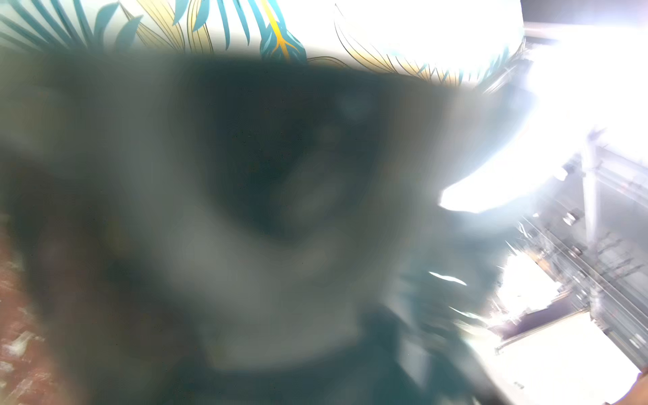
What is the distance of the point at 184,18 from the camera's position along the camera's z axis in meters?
0.51

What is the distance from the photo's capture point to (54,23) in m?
0.48

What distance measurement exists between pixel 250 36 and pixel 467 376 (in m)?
0.67

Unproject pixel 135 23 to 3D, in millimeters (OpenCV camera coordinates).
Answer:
(-415, -368, 501)

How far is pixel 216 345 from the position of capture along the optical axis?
89mm

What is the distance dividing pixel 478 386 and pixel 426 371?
25 millimetres

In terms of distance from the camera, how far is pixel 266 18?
1.735 feet

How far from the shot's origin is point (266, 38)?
551 millimetres

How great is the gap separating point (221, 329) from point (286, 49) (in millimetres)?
624

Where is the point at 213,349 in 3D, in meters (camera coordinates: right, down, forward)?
(-0.042, 0.053, 0.087)

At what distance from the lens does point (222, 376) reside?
0.08 metres

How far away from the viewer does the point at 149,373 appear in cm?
9.5

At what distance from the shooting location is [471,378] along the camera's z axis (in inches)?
2.59

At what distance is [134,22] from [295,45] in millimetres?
355
